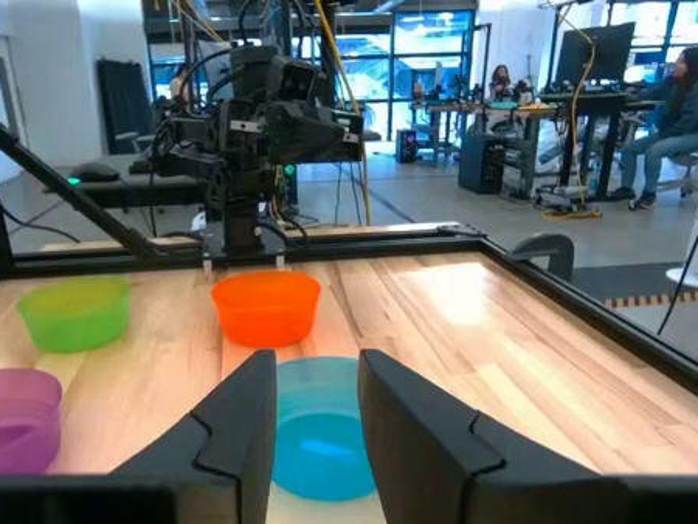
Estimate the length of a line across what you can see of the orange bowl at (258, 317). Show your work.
Physical size ≈ 10.2 cm
Opposite edges: (217, 310), (315, 310)
Size in the image = 315 - 217 = 98 px
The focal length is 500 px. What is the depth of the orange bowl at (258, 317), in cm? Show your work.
Depth = focal length × physical size / size in the image = 500 × 10.2 / 98 = 52.0 cm
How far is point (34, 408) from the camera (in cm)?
39.9
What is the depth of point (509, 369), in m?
0.483
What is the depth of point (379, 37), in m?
4.506
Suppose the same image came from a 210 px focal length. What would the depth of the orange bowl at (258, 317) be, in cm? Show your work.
Depth = focal length × physical size / size in the image = 210 × 10.2 / 98 = 21.9 cm
